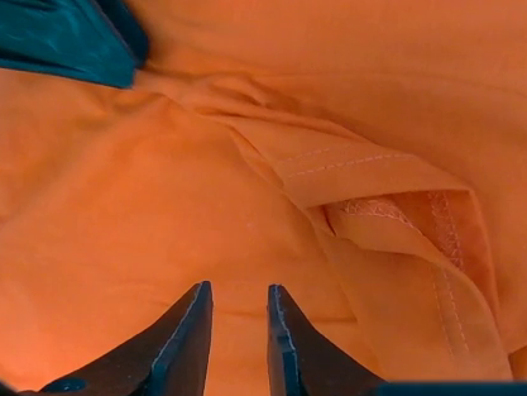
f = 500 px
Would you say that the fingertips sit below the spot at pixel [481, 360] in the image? No.
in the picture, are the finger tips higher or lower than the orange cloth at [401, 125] In the picture, the finger tips appear lower than the orange cloth at [401, 125].
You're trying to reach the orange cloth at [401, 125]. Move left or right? Right, judging by the image.
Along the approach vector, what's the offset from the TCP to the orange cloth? 7.0 cm from the fingertips.
